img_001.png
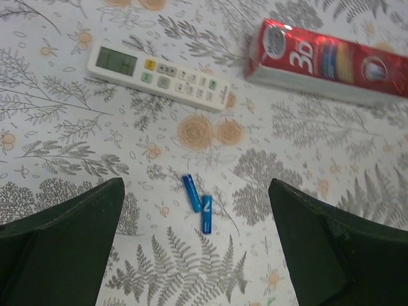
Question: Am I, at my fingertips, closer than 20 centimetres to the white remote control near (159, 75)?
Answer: Yes.

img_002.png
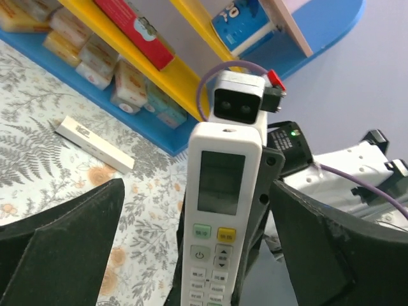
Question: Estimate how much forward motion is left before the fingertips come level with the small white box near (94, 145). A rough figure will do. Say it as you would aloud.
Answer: Twenty-two centimetres.

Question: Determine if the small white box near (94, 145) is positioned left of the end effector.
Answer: Yes.

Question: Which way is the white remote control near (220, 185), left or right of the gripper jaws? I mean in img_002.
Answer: Right.

